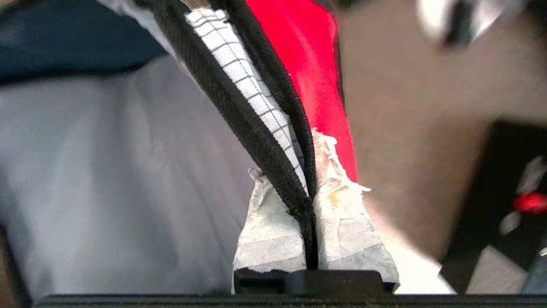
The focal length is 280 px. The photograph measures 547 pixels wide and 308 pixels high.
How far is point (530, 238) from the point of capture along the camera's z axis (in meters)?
0.368

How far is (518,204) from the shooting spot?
0.393 m

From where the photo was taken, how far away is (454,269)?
1.594ft

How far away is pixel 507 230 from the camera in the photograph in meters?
0.402

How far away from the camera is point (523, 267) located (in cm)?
37.3

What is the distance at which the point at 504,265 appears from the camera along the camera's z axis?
1.315 ft
